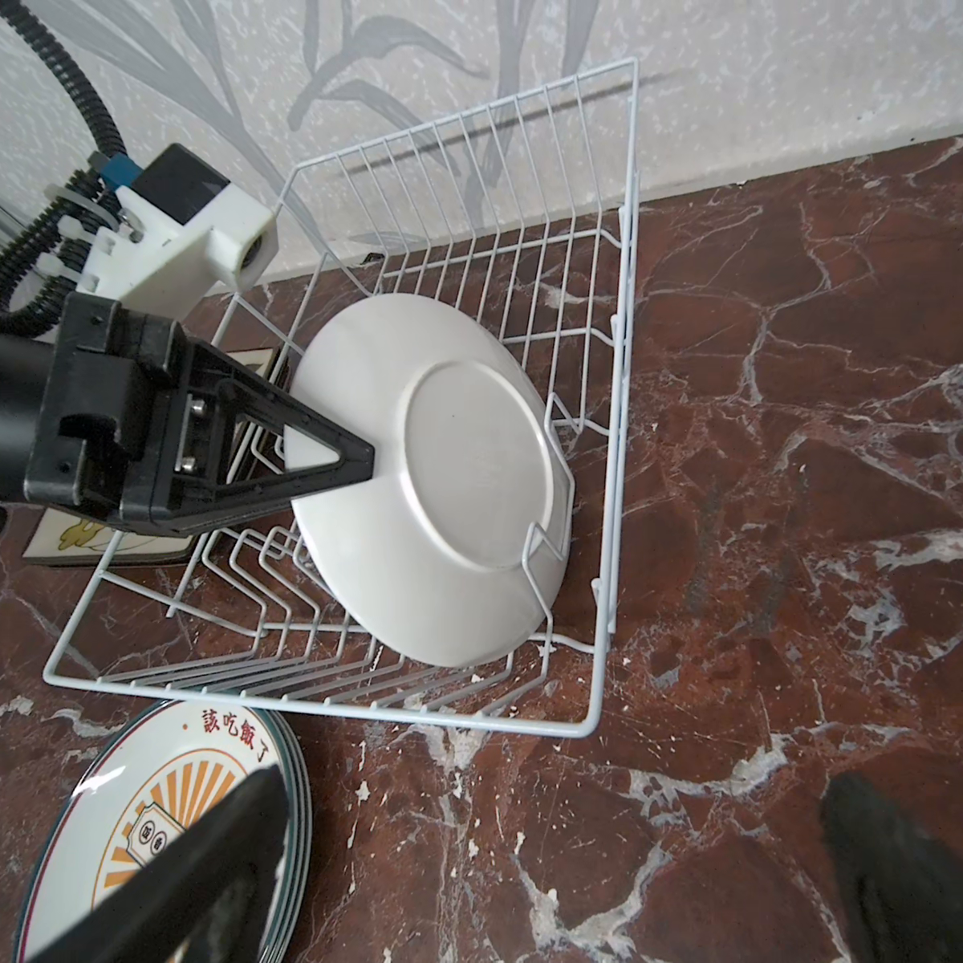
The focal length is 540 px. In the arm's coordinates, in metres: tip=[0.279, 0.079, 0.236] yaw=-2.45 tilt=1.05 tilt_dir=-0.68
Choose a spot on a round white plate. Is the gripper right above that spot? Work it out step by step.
Round white plate: pixel (454, 484)
Where the gripper would land: (687, 824)
Error right in the image ≈ -0.086 m
Error up in the image ≈ 0.142 m
Image right, in the arm's axes = (cos(yaw), sin(yaw)) = (cos(-2.45), sin(-2.45)) = (-0.770, -0.638)
Image up, in the arm's axes = (-sin(yaw), cos(yaw)) = (0.638, -0.770)
Move = error right · image right + error up · image up = -0.086 · (-0.770, -0.638) + 0.142 · (0.638, -0.770) = (0.157, -0.054) m
New position = tip + move = (0.279, 0.079) + (0.157, -0.054) = (0.436, 0.025) m
Distance to move = √(0.157² + (-0.054)²) = 0.166 m
Lined up (within 0.02 m)? 0.166 ≥ 0.02, so no
